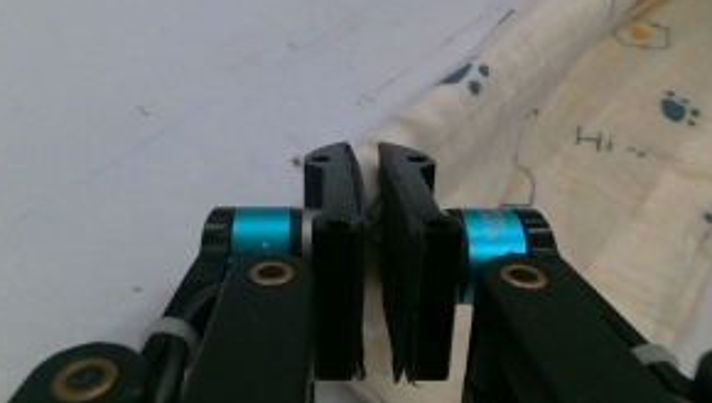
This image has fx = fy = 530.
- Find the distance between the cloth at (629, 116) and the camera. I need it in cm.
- Maybe 22.5 centimetres.
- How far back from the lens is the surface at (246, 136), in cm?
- Roughly 18.3 centimetres.
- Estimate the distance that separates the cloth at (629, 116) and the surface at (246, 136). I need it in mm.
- Around 156 millimetres.
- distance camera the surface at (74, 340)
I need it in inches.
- 5.3 inches from the camera.
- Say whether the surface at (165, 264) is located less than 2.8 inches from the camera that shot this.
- No
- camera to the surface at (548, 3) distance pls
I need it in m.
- It's about 0.174 metres away.
